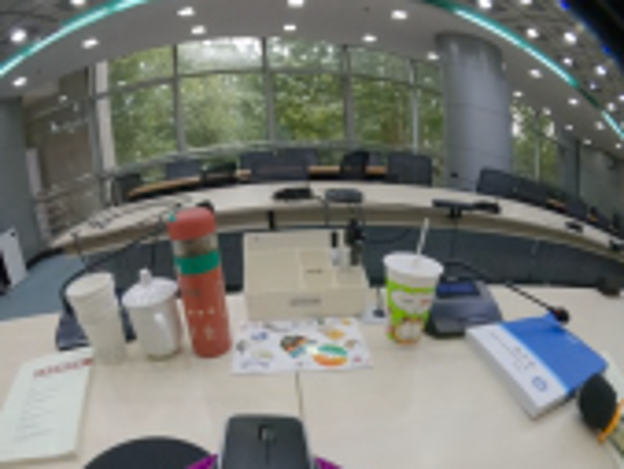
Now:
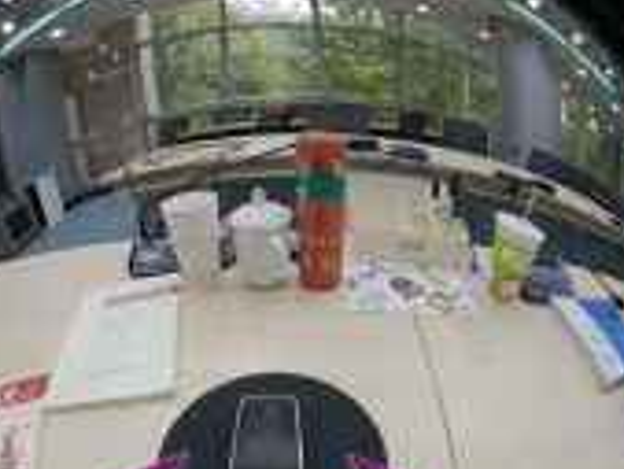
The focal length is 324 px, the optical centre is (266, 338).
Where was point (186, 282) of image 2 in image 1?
[96, 355]
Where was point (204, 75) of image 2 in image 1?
[162, 126]
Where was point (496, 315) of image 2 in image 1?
[394, 360]
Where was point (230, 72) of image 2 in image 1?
[184, 122]
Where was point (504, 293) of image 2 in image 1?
[402, 336]
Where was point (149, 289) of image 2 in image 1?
[67, 363]
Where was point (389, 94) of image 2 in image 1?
[341, 133]
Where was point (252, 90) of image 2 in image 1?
[208, 138]
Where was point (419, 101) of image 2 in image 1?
[371, 137]
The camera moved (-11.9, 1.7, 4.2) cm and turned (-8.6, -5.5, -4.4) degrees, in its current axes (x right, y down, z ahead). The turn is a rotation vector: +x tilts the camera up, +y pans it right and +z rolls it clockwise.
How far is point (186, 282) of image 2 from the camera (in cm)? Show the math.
Match in image 1: (96, 355)
Lens distortion: too large to triangulate
Estimated depth ≈ 48.7 cm
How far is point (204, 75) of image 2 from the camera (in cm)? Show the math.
Match in image 1: (162, 126)
Lens distortion: too large to triangulate
Estimated depth ≈ 356.5 cm
